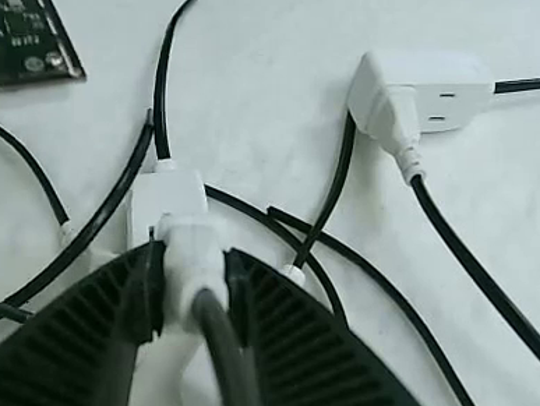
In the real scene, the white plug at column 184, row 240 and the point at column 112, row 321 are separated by 1 inch, point to point.
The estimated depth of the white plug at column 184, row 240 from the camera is 5 inches.
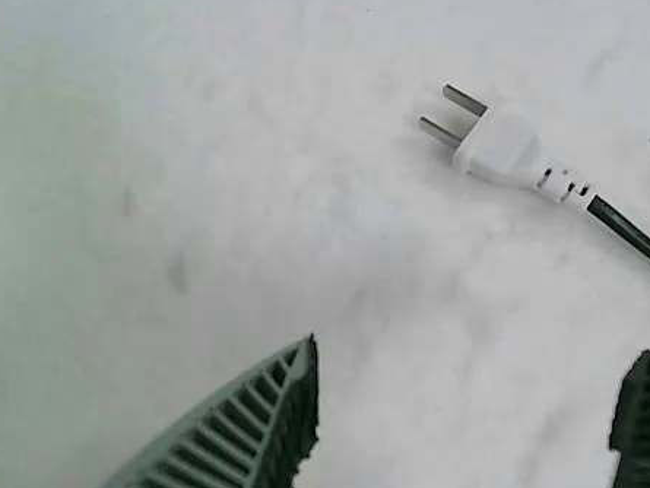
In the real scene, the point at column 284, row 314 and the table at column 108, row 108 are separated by 3 inches, point to point.
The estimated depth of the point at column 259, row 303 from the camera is 7 inches.
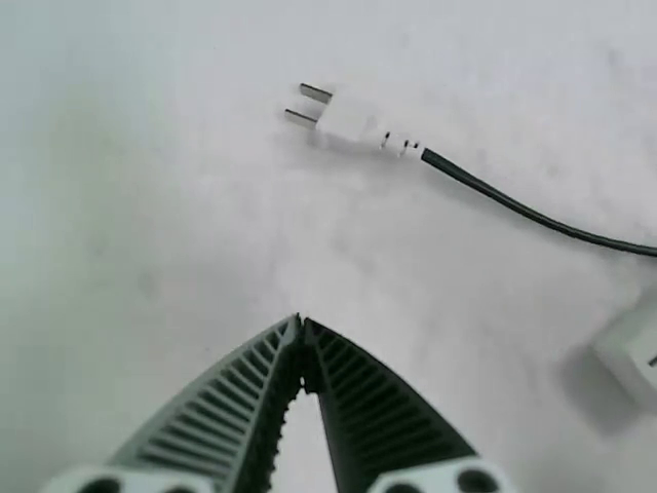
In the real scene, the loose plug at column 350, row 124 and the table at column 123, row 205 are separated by 3 inches, point to point.
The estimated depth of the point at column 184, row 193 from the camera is 7 inches.
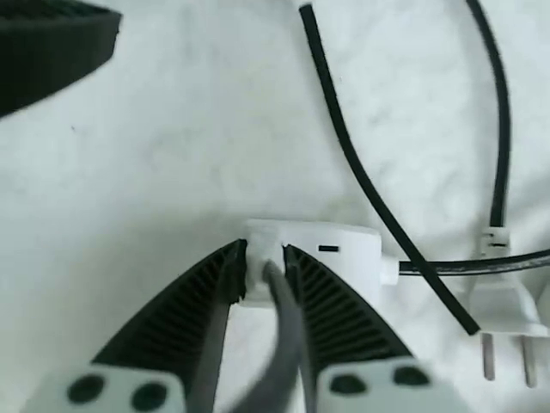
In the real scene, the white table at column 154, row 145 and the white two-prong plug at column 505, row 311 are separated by 6 inches, point to point.
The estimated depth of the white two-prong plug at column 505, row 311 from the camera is 6 inches.
